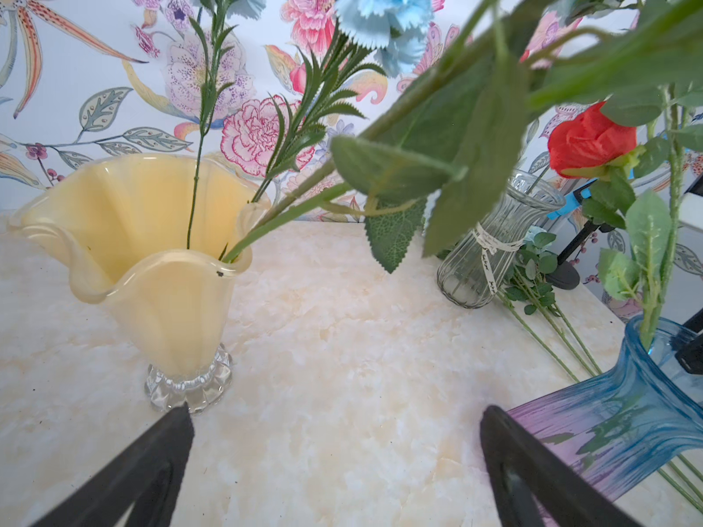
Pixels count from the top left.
> is pixel [223, 84] nearer to camera compared to pixel [538, 495]
No.
> How far from the camera would you say pixel [616, 281] is? No need to be exact. Reply in plain English.
From the lens, pixel [616, 281] is about 24 cm away.
> Say the depth of pixel [8, 338]. No need to be exact. Reply in plain English.
Seen from the camera, pixel [8, 338] lies at a depth of 31 cm.
